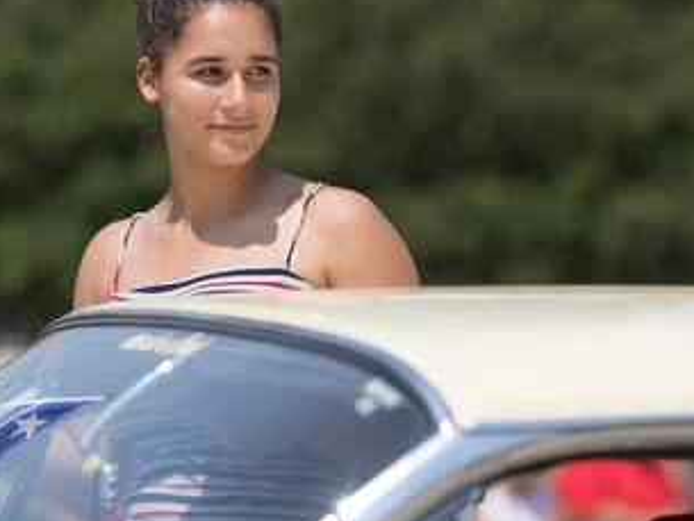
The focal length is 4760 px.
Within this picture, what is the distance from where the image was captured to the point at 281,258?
7.10m

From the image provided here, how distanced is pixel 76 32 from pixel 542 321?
4584 cm

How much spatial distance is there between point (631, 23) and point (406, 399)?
47.1 meters

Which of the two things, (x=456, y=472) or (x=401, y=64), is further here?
(x=401, y=64)

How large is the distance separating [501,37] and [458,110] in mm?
974

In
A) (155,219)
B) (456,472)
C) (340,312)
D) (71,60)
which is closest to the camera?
(456,472)

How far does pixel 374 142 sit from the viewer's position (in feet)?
166

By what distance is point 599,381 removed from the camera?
459 cm

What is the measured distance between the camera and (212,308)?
5415 mm

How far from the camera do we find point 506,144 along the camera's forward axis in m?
51.4

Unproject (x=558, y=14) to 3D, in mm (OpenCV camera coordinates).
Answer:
(2269, -2636, 51114)

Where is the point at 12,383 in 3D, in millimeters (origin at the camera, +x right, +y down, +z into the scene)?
(-420, 154, 5978)

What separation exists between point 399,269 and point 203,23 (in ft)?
1.68

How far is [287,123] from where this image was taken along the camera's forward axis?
165ft

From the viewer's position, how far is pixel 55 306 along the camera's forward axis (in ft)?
169

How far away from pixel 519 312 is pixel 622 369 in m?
0.56

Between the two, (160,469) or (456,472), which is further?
(160,469)

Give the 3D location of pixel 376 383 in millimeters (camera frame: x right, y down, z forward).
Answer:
(29, 120, 4650)

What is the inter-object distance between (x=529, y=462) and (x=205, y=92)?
2.94m

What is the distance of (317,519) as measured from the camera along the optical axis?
4706mm

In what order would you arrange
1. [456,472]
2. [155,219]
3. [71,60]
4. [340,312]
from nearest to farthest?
[456,472], [340,312], [155,219], [71,60]

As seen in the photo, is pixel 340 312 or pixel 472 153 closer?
pixel 340 312

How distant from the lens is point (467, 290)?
5764 millimetres
